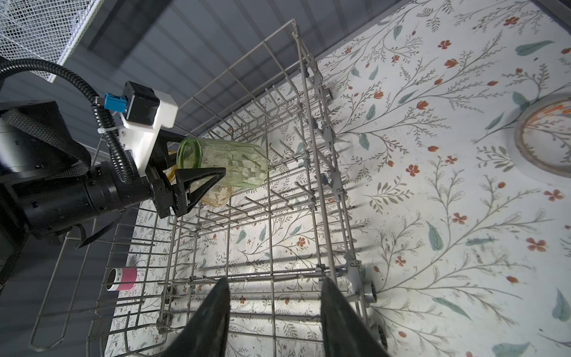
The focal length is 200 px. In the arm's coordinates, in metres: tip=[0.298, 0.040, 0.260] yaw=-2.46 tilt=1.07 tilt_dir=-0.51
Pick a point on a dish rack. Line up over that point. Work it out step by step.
Dish rack: at (300, 208)
Spot straight below the gripper: (359, 286)
Error right in the picture ≈ -0.104 m
Error up in the picture ≈ 0.124 m
Picture right, in the arm's axes = (cos(yaw), sin(yaw)) = (cos(-2.46), sin(-2.46)) = (-0.777, -0.630)
Picture up, in the arm's axes = (-sin(yaw), cos(yaw)) = (0.630, -0.777)
Move = error right · picture right + error up · picture up = -0.104 · (-0.777, -0.630) + 0.124 · (0.630, -0.777) = (0.159, -0.031) m
Target = tip + move = (0.298, 0.040) + (0.159, -0.031) = (0.457, 0.009) m
Length of the move = √(0.159² + (-0.031)²) = 0.162 m
Lined up before moving (within 0.02 m)? 0.162 ≥ 0.02, so no
